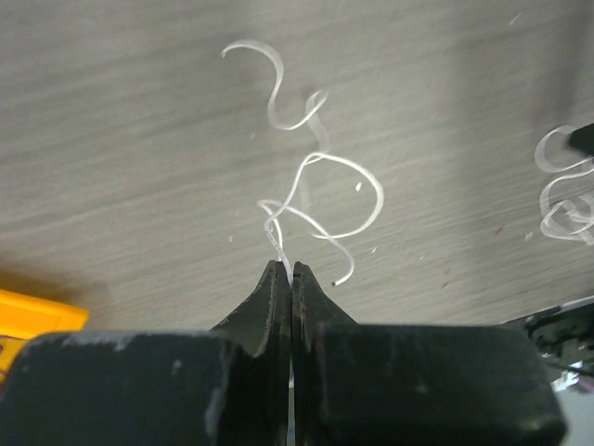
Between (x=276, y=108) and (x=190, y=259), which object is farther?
(x=190, y=259)

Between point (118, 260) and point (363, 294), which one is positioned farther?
point (363, 294)

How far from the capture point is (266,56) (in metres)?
0.26

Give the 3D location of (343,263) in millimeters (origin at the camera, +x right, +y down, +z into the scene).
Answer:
(41, 34, 328)

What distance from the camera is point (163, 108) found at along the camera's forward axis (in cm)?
25.7

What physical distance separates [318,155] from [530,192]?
8.11 inches

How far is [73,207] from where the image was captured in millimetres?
271

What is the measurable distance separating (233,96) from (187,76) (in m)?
0.03

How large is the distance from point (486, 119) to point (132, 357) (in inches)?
13.21

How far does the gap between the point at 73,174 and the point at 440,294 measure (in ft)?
1.10

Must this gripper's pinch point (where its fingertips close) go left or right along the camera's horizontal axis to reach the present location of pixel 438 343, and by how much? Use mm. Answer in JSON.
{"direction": "right", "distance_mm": 16}

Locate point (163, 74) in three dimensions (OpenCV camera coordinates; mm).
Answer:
(-93, -104, 250)

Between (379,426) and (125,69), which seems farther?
(125,69)

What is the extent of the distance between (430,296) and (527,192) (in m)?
0.13

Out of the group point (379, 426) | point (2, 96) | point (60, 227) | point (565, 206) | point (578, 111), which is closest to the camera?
point (379, 426)

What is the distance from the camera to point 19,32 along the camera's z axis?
228mm

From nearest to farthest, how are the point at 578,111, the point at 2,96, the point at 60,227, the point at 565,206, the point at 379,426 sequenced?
the point at 379,426, the point at 2,96, the point at 60,227, the point at 578,111, the point at 565,206

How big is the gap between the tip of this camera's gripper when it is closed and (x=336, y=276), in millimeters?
188

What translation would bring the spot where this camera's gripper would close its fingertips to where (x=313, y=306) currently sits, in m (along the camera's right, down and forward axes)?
(0.007, 0.003, -0.054)

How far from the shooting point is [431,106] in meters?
0.29

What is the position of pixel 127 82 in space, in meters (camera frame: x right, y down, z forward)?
(-0.117, -0.098, 0.248)

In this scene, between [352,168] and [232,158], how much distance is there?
96 millimetres

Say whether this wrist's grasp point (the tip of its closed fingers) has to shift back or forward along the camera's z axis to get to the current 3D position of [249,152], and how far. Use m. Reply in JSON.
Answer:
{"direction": "forward", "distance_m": 0.129}

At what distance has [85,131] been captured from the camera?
0.25 metres

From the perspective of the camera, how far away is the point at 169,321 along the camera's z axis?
0.32 m

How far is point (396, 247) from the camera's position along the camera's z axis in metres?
0.33

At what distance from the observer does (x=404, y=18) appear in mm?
263
